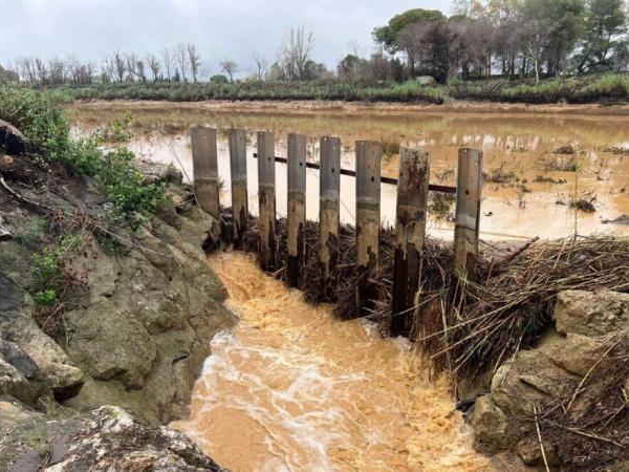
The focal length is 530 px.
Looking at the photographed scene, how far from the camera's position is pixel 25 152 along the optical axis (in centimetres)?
625

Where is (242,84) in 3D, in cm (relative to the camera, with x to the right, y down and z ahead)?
(-690, -1452, 5020)

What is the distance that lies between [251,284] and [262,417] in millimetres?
2914

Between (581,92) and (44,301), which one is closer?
(44,301)

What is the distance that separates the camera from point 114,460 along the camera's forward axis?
2075mm

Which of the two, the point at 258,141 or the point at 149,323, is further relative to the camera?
the point at 258,141

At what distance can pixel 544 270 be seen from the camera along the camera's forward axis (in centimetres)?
536

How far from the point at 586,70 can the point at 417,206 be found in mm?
46938

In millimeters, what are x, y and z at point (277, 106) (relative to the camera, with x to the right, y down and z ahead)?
(-2785, -9651, 39115)

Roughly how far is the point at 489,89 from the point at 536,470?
35202 millimetres

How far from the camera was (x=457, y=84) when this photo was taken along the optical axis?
3995cm

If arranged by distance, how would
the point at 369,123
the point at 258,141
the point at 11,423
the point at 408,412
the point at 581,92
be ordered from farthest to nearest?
the point at 581,92 → the point at 369,123 → the point at 258,141 → the point at 408,412 → the point at 11,423

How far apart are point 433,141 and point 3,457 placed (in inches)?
743

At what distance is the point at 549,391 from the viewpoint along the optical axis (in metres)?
4.46

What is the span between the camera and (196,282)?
6.80m

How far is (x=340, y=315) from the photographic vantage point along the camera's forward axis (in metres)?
7.05

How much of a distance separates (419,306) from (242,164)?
144 inches

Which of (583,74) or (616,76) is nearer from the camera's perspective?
(616,76)

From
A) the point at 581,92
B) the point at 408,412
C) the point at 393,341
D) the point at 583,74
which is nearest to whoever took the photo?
the point at 408,412

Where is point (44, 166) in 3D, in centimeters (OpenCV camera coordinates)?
(-326, -84, 623)

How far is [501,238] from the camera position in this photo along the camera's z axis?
8458mm

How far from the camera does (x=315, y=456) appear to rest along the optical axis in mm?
4612

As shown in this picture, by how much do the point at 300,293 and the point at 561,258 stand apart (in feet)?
11.6
